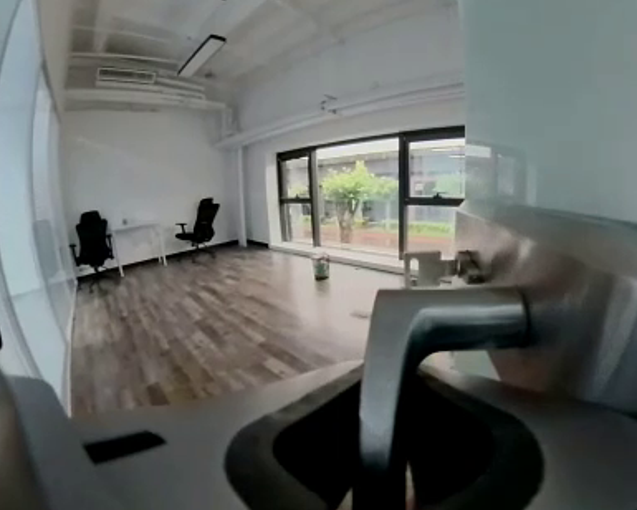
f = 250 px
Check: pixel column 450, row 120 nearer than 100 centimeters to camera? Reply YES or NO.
NO.
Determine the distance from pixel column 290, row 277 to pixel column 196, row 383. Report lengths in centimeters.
Approximately 193.3 centimeters.
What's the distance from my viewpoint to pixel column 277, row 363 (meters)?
Approximately 1.661 meters.
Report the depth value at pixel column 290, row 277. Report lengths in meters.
Approximately 3.329 meters.
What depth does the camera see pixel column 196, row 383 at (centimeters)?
Approximately 152.1 centimeters.
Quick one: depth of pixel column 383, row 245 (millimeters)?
Approximately 3569 millimeters.
